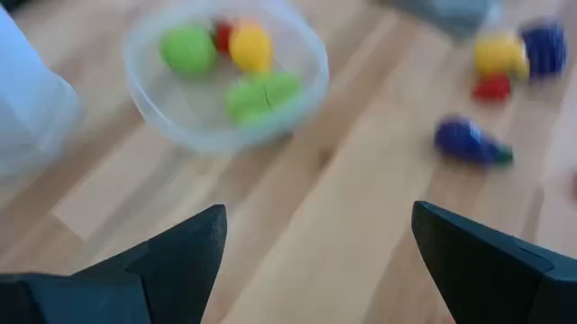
Along the gripper's own up/down axis, how far is the small yellow fruit located at column 251, row 44 from the gripper's pointing line?
(A) up by 6.8 cm (B) down by 6.8 cm
(A) up by 6.8 cm
Along the gripper's own up/down axis, how far is the small red strawberry located at column 491, row 91 from the gripper's pointing line?
(A) down by 2.4 cm (B) up by 2.4 cm
(B) up by 2.4 cm
how far do I still have to push forward to be even with the small yellow fruit located at column 251, row 44
(A) 18.5 cm (B) 13.1 cm
(A) 18.5 cm
Give the horizontal offset in the image from the fingertips to the small yellow fruit located at column 251, row 44.
(A) right by 4.7 cm (B) left by 4.7 cm
(B) left by 4.7 cm
side-to-side offset of the small red strawberry located at column 491, row 91 from fingertips
(A) right by 20.0 cm (B) left by 20.0 cm
(A) right by 20.0 cm
how far forward must the claw go to be level with the small red strawberry located at column 491, row 91
(A) 21.7 cm (B) 12.0 cm
(A) 21.7 cm
